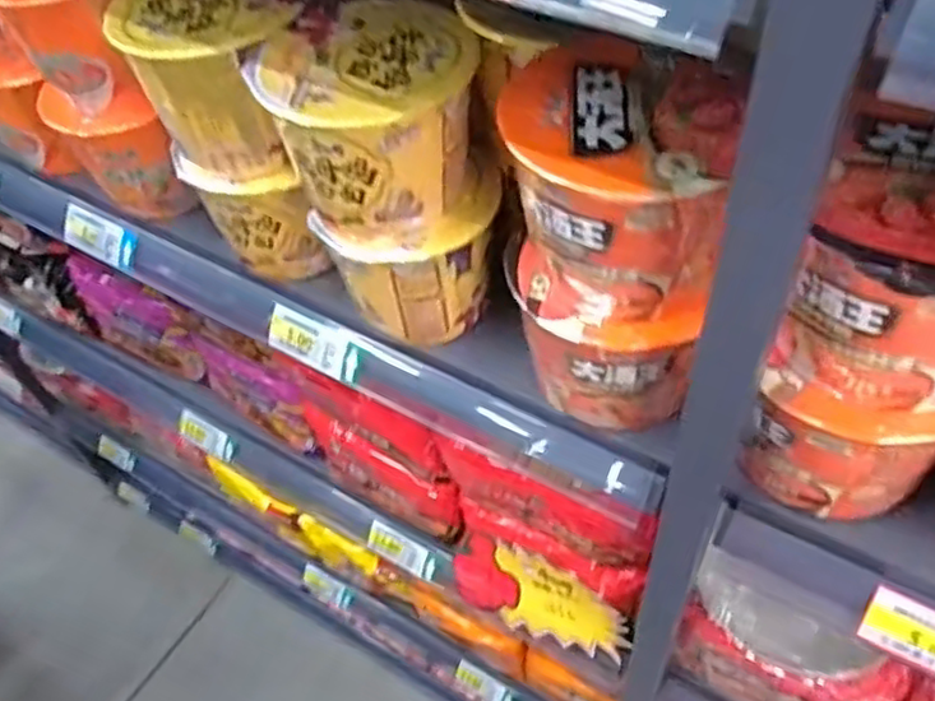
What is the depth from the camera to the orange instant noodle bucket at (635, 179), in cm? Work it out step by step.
Edge pixels: (609, 37), (609, 323)
Physical size across the line of sight ~ 16.3 cm
Size in the image = 323 - 37 = 286 px
Focal length ~ 820 px
Distance from the camera = focal length * physical size / size in the image = 820 * 16.3 / 286 = 46.7 cm
